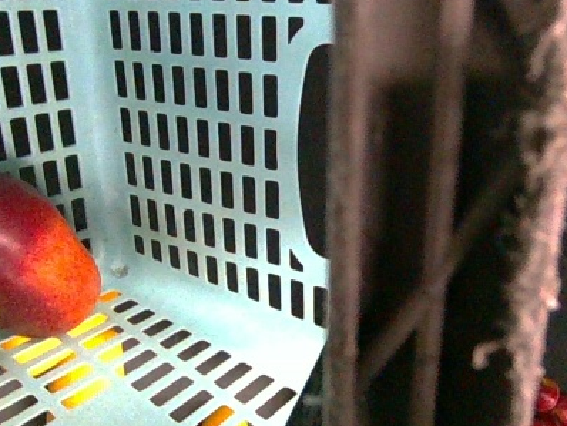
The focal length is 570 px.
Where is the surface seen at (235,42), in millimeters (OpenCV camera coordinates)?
(-22, -79, 264)

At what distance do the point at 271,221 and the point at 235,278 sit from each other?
0.047 meters

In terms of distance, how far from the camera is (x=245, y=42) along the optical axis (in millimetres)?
260

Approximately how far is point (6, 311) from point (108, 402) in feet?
0.205

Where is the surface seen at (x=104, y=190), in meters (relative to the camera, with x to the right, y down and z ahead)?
(-0.106, -0.014, 0.346)

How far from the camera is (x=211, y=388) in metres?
0.285

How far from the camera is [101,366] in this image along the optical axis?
0.968ft

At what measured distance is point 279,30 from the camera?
247mm

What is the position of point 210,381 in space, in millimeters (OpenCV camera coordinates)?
(-36, 84, 289)

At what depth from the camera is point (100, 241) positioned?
1.168 ft

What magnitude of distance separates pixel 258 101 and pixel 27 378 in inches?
6.82

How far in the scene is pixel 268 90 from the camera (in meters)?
0.262

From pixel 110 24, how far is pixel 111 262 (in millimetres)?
141

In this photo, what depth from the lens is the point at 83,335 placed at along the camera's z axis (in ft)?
1.029

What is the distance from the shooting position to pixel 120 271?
358 mm

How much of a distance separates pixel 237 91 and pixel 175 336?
0.140 m

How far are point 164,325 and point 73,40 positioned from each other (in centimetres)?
16.5

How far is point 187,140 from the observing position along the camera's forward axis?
300mm
